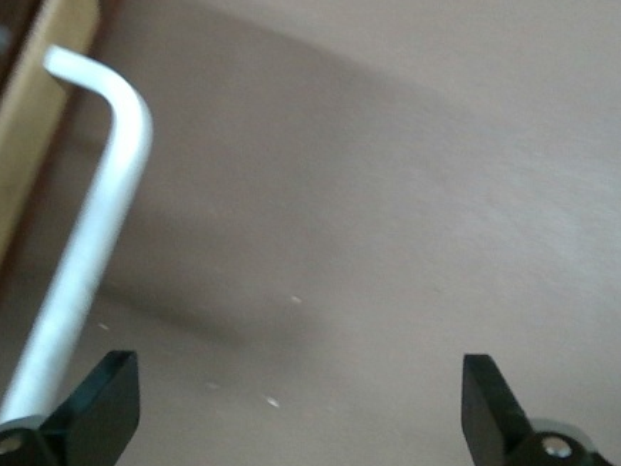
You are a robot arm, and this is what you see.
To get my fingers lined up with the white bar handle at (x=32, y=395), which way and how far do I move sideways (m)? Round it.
Left by 0.06 meters.
